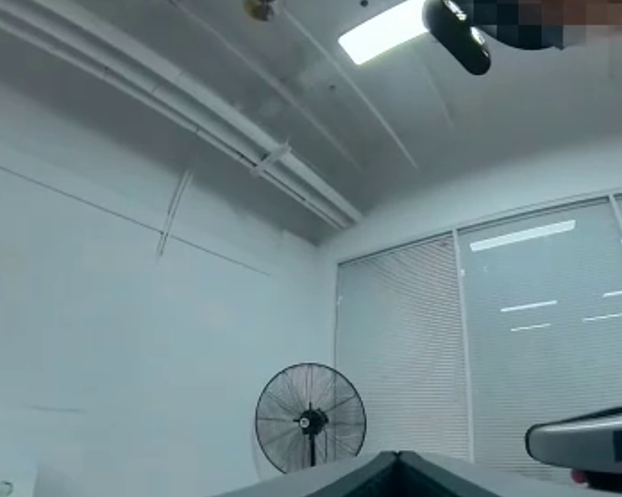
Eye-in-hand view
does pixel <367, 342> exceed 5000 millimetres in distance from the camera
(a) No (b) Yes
(a)
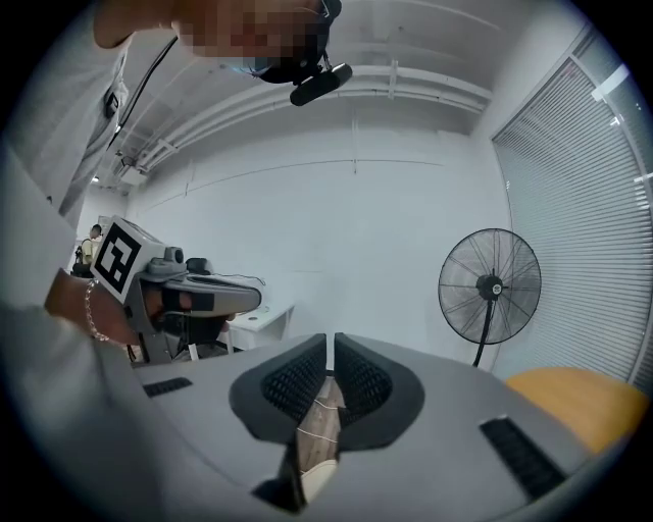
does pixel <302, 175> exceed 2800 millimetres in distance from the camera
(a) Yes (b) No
(b)
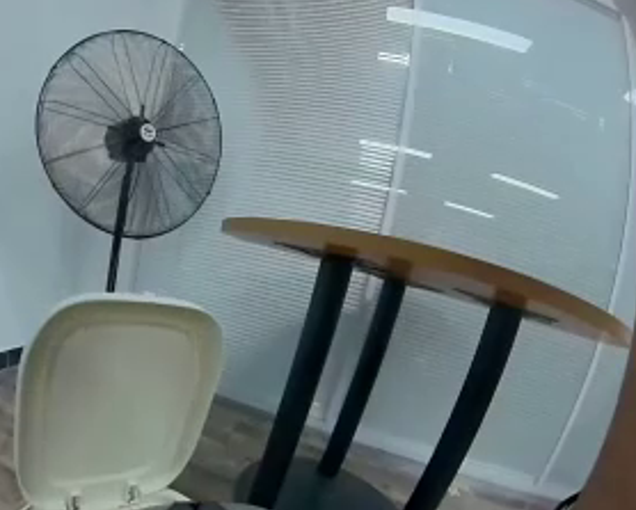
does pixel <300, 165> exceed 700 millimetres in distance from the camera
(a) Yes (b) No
(a)
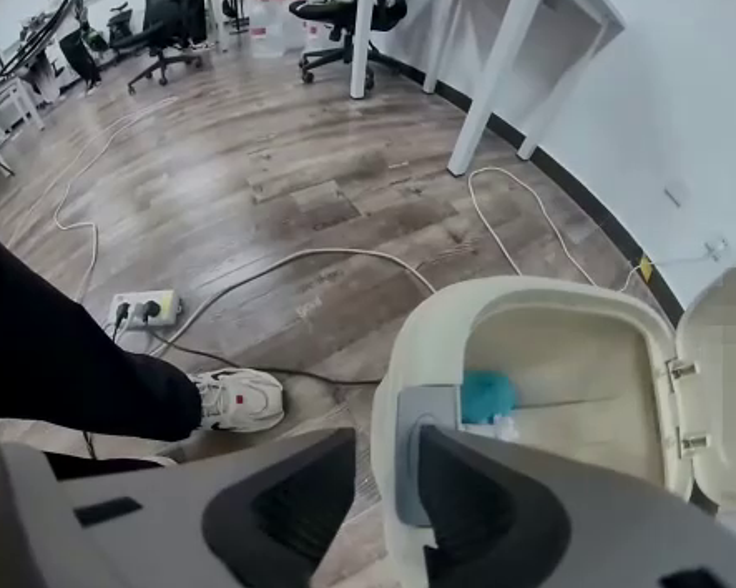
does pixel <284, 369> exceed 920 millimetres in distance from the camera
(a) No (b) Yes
(a)
